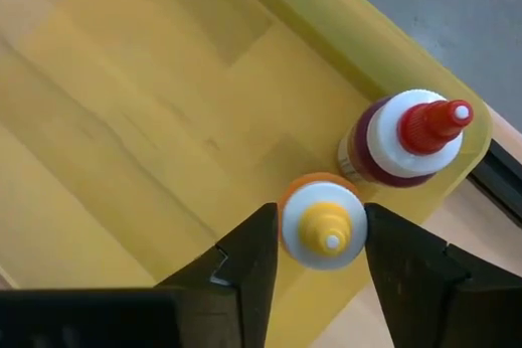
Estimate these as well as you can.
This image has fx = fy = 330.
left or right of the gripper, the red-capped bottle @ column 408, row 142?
right
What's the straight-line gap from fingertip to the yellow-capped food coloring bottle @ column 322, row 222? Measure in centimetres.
about 1.7 cm
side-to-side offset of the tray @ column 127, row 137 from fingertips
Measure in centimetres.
left: 11.6 cm
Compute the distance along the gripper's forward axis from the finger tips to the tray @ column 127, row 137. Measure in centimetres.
about 10.1 cm
